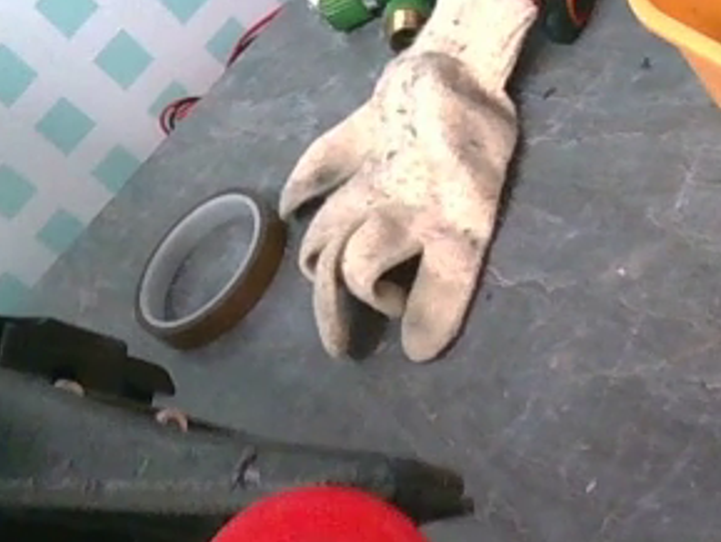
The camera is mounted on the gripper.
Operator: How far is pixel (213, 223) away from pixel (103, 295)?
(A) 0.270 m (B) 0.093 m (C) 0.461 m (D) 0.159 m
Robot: B
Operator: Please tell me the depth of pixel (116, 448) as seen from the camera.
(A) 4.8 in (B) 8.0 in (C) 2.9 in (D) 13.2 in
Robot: A
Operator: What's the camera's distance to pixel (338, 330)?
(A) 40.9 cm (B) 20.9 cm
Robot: A
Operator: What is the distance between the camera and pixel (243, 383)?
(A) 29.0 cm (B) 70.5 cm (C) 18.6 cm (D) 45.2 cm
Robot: D
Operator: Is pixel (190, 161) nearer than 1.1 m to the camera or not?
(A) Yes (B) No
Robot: A
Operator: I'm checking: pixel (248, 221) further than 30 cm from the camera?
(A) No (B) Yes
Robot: B
